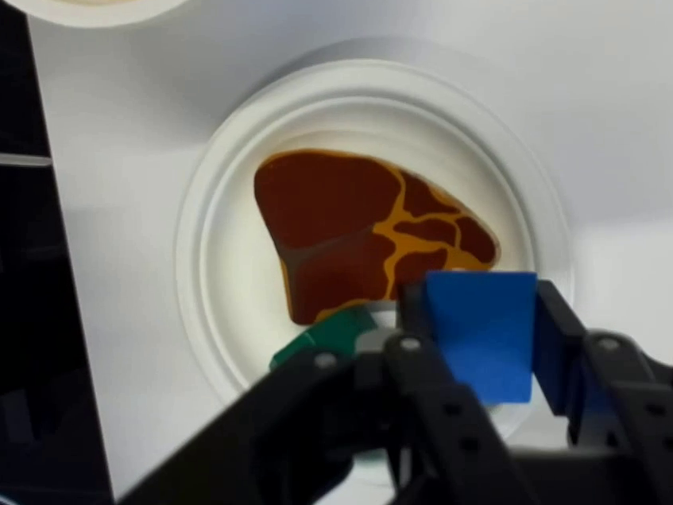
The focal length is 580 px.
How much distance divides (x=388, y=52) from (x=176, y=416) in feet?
0.578

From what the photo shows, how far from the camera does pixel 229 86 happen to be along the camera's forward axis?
0.769 feet

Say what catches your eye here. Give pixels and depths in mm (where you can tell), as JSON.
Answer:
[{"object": "blue block", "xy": [486, 343], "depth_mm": 153}, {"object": "brown toy steak", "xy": [339, 224], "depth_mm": 209}, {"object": "green block", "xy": [330, 335]}, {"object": "white plate", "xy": [232, 239], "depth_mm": 235}]

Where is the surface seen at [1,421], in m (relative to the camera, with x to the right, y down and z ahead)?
(-0.768, 0.390, 1.385)

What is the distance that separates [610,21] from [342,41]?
92 millimetres

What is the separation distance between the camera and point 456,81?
0.665 ft

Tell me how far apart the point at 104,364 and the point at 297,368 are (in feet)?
0.608

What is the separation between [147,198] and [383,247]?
11.0cm

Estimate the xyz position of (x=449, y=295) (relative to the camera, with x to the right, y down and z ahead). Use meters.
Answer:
(0.030, 0.011, 0.154)

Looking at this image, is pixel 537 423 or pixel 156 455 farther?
pixel 156 455

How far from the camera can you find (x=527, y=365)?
153 millimetres

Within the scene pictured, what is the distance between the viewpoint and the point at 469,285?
15.4cm

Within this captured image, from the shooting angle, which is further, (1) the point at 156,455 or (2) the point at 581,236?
(1) the point at 156,455

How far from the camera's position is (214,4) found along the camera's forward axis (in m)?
0.233

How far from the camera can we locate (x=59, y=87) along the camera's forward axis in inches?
10.41

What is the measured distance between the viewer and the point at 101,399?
0.274 metres

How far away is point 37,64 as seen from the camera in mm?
267

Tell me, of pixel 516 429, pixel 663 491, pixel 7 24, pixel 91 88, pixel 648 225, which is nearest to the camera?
pixel 663 491
